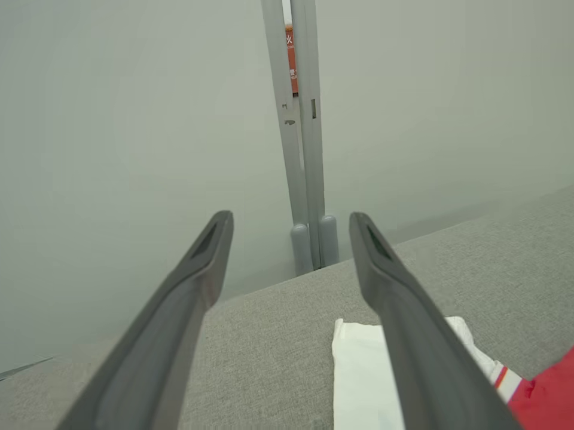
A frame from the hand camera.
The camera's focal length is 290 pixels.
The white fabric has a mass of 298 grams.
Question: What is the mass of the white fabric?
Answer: 298 grams

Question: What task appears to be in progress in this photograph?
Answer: A gripper appears to be handling or preparing to handle fabric items on a grey surface.

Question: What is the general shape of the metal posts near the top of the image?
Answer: Long, narrow and straight

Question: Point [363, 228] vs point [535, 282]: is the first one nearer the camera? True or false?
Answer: true

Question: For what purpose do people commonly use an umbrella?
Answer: People commonly use an umbrella to remain dry in the rain.

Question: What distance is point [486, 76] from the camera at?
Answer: approximately 60.4 cm

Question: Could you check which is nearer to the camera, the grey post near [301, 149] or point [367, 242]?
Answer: point [367, 242]

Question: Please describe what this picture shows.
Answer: The picture shows two dark gripper fingers above a grey textured surface with white and red fabric at the lower right, in front of pale panels and upright metal posts.

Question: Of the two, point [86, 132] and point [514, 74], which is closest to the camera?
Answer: point [86, 132]

